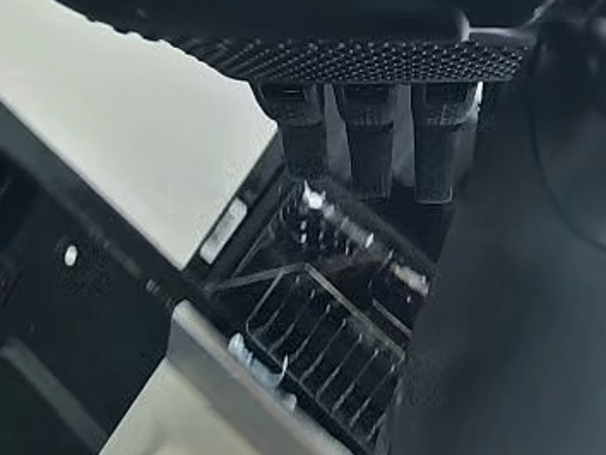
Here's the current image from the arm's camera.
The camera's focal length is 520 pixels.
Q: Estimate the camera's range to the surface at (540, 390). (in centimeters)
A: 6.9
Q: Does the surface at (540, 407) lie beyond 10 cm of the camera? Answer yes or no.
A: no
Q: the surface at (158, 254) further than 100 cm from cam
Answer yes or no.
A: no
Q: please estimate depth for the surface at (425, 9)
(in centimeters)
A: 5.2
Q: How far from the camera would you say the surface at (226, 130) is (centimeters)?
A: 45.8
